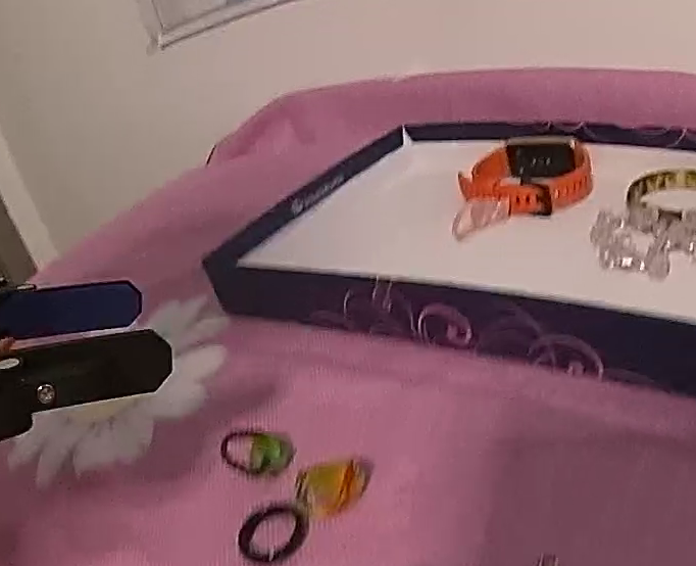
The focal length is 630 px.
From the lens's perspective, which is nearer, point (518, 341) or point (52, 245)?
point (518, 341)

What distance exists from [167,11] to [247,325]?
56.2cm

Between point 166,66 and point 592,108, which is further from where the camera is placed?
point 166,66

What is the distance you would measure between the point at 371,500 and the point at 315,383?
2.81 inches

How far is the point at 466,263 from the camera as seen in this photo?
294mm

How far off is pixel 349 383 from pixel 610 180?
0.195 m

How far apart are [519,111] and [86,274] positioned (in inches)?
14.02

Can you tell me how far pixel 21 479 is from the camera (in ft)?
0.867

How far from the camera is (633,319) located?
0.177 meters

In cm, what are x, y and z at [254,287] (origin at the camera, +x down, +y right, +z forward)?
(0.1, -4.4, 29.8)

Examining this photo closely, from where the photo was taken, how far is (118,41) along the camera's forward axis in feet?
2.606

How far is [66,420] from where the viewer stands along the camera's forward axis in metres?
0.294

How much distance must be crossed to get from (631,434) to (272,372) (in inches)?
5.92

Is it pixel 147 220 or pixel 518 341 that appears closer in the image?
pixel 518 341

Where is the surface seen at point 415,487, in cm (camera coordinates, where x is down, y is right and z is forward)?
(6.2, 2.0, 18.4)

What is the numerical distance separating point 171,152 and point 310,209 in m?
0.549

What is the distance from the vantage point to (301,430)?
22.6 centimetres

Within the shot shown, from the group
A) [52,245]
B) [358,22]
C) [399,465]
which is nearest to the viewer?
[399,465]

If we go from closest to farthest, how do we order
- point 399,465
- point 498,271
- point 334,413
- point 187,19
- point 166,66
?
point 399,465 < point 334,413 < point 498,271 < point 187,19 < point 166,66

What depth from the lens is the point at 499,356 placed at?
224 millimetres

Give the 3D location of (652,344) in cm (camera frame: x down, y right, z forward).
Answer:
(1.6, 9.3, 17.7)

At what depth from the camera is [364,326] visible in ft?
0.861

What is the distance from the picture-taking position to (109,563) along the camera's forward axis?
19.7cm
